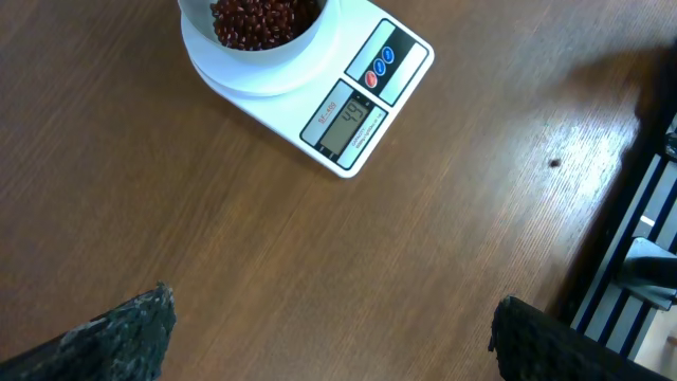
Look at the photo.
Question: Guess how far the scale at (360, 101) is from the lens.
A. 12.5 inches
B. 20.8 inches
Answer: A. 12.5 inches

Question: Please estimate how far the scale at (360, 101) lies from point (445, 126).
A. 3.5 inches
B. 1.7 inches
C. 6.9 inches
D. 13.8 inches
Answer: A. 3.5 inches

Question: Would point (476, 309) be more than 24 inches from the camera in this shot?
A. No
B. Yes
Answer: A. No

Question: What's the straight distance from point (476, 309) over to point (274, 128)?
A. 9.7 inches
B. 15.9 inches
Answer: A. 9.7 inches

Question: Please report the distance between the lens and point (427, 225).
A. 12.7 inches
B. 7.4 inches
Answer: A. 12.7 inches

